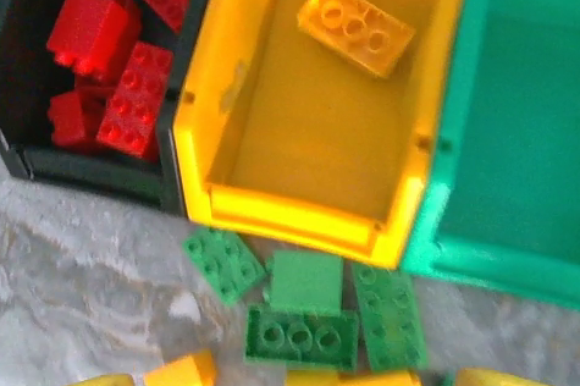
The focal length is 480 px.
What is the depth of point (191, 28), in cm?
23.9
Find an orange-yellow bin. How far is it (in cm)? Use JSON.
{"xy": [304, 149], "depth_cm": 29.9}
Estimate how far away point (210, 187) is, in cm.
26.1
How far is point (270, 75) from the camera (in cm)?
30.8
